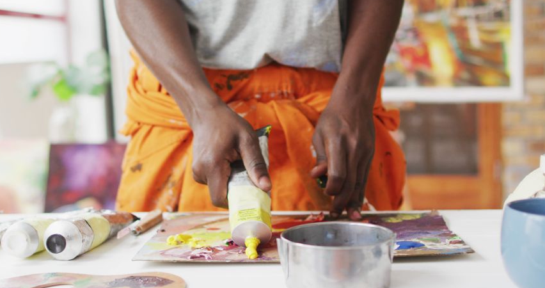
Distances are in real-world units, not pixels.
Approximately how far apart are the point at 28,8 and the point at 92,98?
23.7 inches

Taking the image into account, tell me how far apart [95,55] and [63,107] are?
0.38 metres

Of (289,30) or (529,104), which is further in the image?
(529,104)

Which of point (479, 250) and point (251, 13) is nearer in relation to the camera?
point (479, 250)

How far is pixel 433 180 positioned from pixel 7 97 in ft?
7.46

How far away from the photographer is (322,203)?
3.03 feet

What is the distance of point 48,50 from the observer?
10.4 feet

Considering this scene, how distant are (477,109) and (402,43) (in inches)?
21.9

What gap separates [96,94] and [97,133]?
1.96 feet

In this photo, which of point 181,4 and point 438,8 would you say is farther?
point 438,8

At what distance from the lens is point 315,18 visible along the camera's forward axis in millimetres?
953

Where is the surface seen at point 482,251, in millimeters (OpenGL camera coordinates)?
(240, -123, -654)

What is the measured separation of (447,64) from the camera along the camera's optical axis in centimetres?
288

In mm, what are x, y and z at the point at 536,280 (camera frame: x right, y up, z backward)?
(223, -116, -484)

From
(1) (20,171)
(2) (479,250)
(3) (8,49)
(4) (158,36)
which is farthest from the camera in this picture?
(3) (8,49)

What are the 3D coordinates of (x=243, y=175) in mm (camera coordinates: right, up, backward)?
(-36, -40, -716)

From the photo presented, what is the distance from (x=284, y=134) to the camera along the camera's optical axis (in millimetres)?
916

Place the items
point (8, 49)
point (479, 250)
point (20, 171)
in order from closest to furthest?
point (479, 250) → point (20, 171) → point (8, 49)

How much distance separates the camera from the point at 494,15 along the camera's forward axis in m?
2.81

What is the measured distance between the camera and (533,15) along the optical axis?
9.76 feet

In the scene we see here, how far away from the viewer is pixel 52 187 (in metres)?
1.74

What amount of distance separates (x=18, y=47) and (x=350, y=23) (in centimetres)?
244

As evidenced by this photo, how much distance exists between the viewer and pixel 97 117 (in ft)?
11.1
